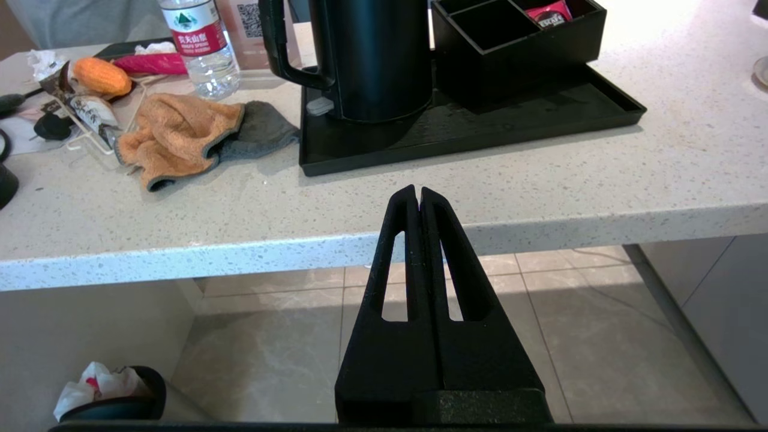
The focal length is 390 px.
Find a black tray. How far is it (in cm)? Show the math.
Location: (577, 104)
Endpoints: (302, 132), (642, 105)
Apparent size = √((642 - 302)² + (132 - 105)²) = 341 px
True size ≈ 37.3 cm
Distance = focal length · true size / apparent size = 390 · 37.3 / 341 = 42.7 cm
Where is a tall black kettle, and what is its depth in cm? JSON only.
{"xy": [372, 78], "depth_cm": 42.2}
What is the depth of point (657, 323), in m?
1.193
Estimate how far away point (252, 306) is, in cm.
139.8
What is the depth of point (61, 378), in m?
0.870
